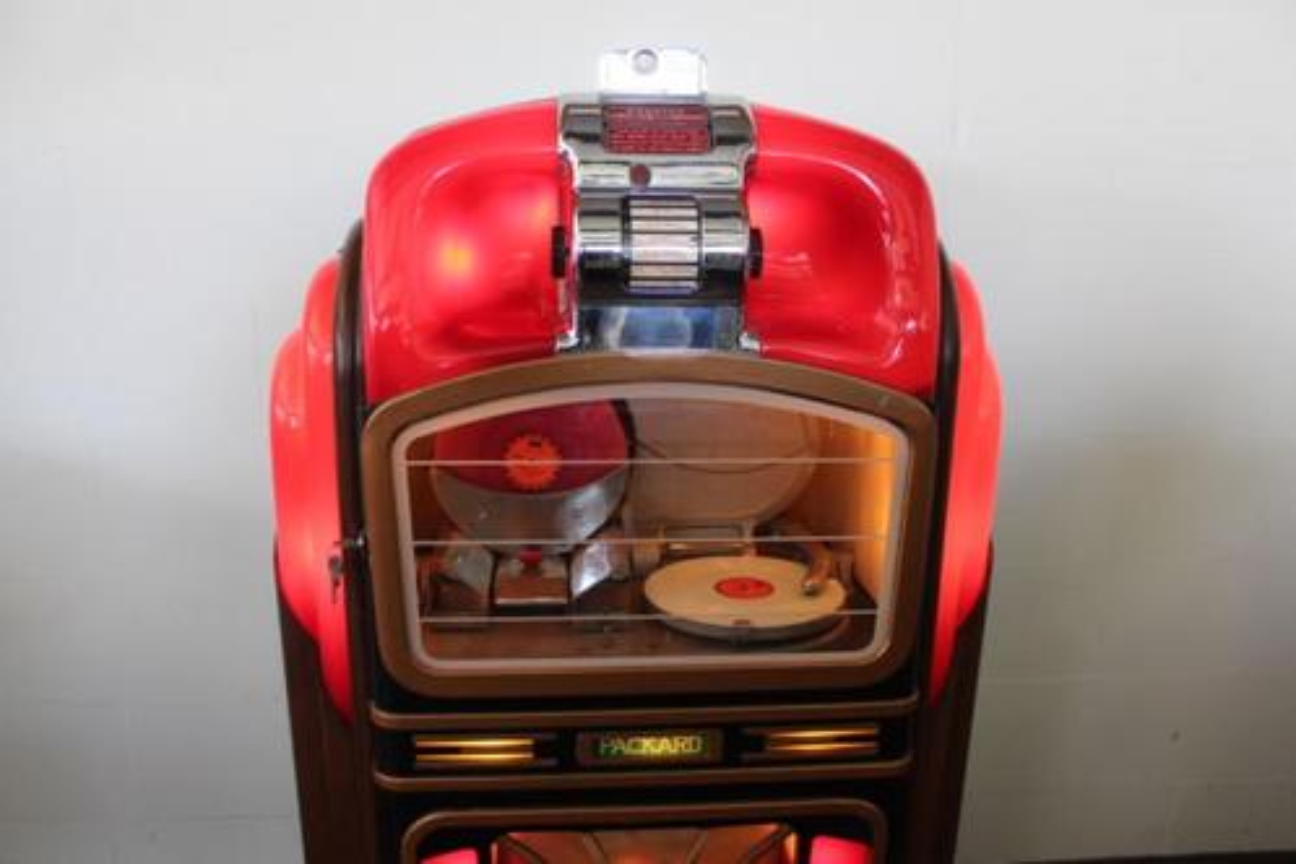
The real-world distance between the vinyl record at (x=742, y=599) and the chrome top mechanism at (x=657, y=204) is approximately 0.54 m.
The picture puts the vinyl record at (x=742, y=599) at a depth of 2.31 m.
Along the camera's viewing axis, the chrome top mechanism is 2.06 m out.
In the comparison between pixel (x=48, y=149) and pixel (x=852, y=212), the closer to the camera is pixel (x=852, y=212).
